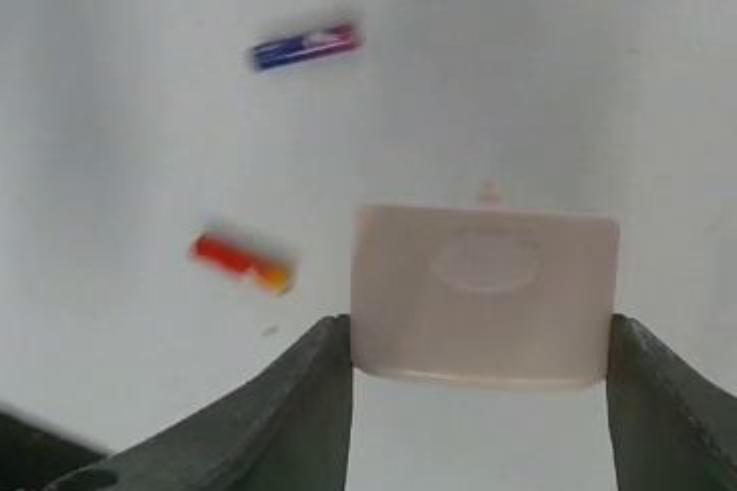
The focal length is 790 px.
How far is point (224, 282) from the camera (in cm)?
33.0
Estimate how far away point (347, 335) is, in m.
0.140
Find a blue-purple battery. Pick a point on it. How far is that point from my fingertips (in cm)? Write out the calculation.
Where the fingertips would meet: pixel (481, 333), depth: about 14.9 cm
Blue-purple battery: pixel (333, 39), depth: about 30.4 cm
Forward = object depth - fingertip depth = 30.4 - 14.9 = 15.5 cm
Right of the fingertips: about -5.9 cm
Down from the fingertips: about -9.6 cm
Straight-line distance = sqrt(forward^2 + right^2 + down^2) = sqrt(15.5^2 + (-5.9)^2 + (-9.6)^2) = 19.2 cm
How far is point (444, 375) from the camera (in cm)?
15.5
